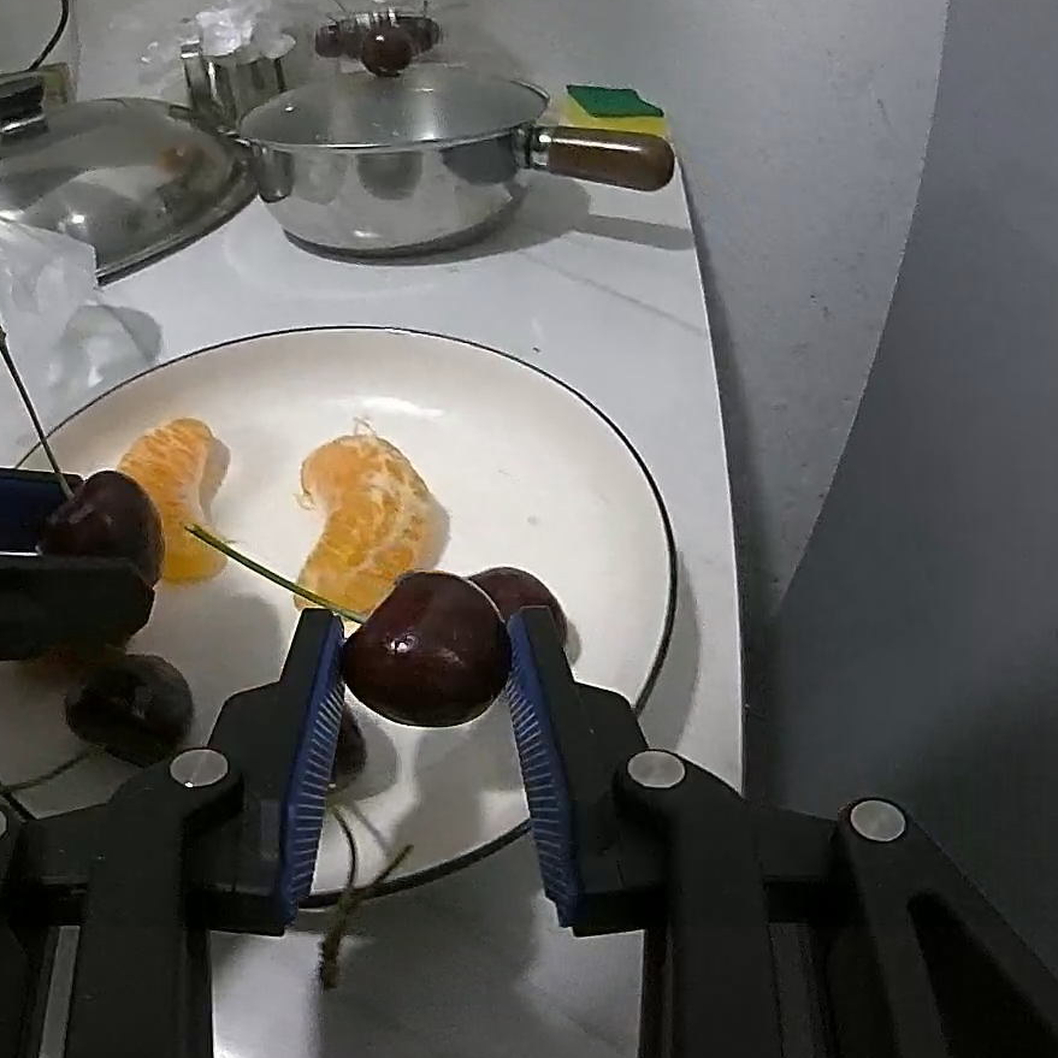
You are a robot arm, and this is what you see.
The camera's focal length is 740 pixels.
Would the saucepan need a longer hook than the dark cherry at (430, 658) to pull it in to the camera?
yes
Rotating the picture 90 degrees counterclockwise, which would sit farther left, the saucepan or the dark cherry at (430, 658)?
the saucepan
